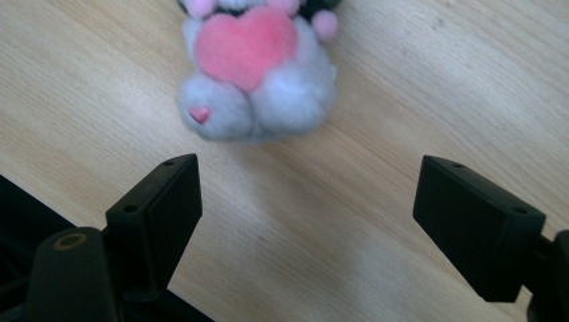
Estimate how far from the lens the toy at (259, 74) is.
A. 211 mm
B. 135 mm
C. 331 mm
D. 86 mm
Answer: D
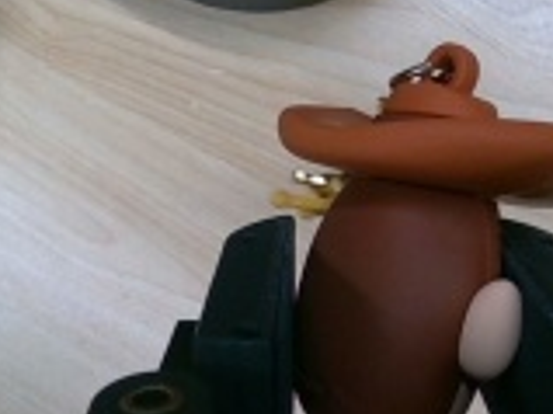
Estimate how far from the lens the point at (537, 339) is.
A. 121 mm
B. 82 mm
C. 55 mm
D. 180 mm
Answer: B
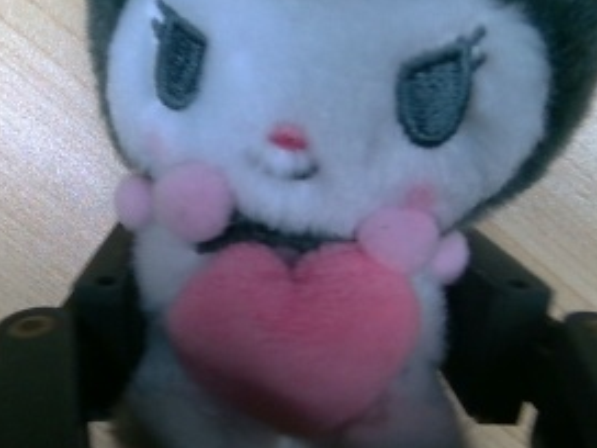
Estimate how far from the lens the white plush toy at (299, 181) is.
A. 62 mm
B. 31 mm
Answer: A
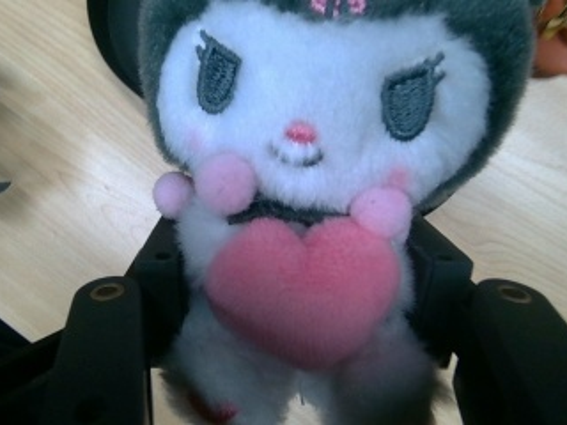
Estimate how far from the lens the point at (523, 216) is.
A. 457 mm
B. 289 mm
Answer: B
